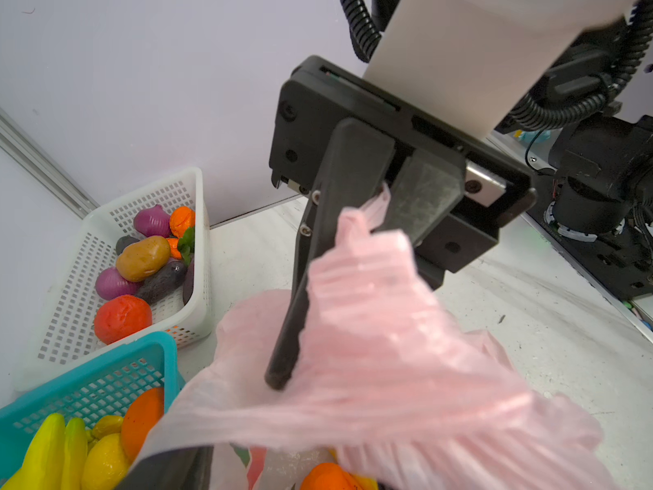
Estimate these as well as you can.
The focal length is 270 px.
Find the distance between the point at <75, 294> and the camera. Give it in centimeters.
Answer: 41.6cm
Need depth of the point at <38, 61> from the camera. Give it in centimeters.
Answer: 36.2cm
Looking at this photo, what's the depth of the point at <110, 308>? Give it in centimeters.
Answer: 37.5cm
Tell me whether the point at <28, 285> is closer to the camera than the point at <39, 439>. (Y/N)
Answer: N
Given the point at <78, 214> and the point at <467, 184>, return the one farther from the camera.
Answer: the point at <78, 214>
In three-dimensional space, how far apart are the point at <78, 214> and the point at <75, 294>? Give it in centimeters.
Answer: 18.9cm
